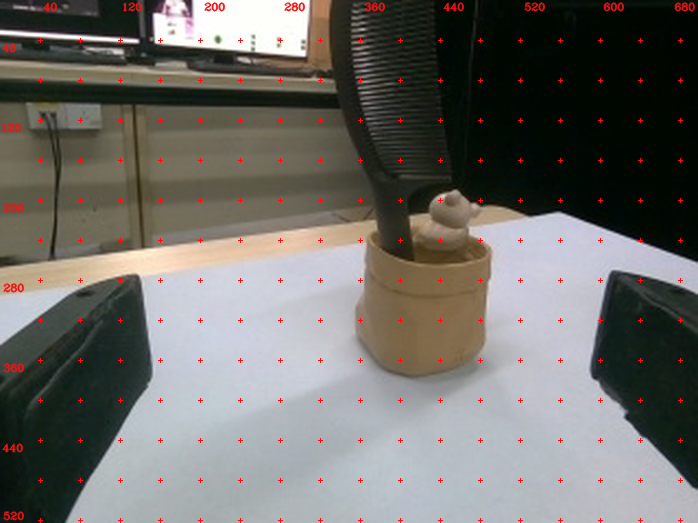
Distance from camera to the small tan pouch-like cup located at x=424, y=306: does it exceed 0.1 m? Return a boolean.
True

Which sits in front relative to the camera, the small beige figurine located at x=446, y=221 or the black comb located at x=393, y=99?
The black comb is nearer the lens.

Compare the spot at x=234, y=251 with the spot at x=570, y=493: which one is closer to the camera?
The spot at x=570, y=493 is nearer.

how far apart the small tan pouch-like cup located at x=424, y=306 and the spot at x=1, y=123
About 1.282 m, straight-line.

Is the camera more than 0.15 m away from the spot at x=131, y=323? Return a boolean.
False

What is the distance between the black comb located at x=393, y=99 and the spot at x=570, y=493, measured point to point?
Straight line: 0.206 m.

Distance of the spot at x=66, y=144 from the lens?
Looks like 1.216 m.

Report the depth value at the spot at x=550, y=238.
I'd estimate 0.568 m.

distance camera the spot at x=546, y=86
Roughly 1.459 m.

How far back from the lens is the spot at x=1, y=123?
1.110 m from the camera.

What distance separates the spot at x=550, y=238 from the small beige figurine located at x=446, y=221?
Just about 0.315 m.

